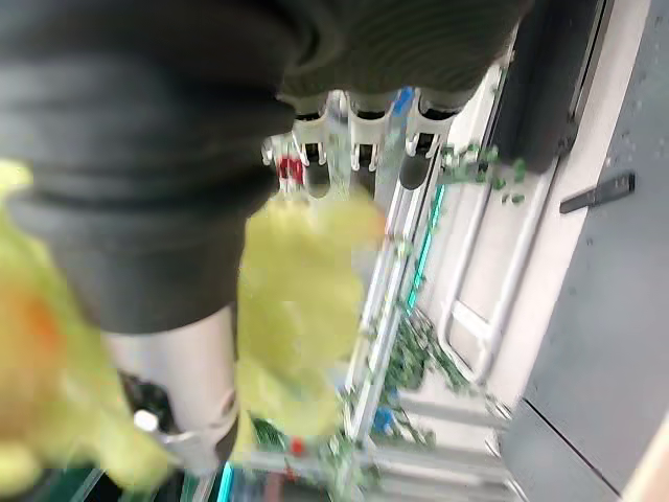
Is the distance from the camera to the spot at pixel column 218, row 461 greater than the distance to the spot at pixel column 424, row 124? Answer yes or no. No
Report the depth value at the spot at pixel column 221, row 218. 6.4 centimeters
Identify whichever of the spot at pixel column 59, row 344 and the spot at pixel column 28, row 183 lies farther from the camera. The spot at pixel column 59, row 344
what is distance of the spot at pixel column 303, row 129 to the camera 15.5 centimeters
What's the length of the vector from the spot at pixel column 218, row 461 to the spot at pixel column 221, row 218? 6.8 centimeters
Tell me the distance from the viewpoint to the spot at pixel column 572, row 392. 59.4 centimeters
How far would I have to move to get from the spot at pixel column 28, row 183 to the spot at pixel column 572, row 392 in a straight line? 77.6 centimeters
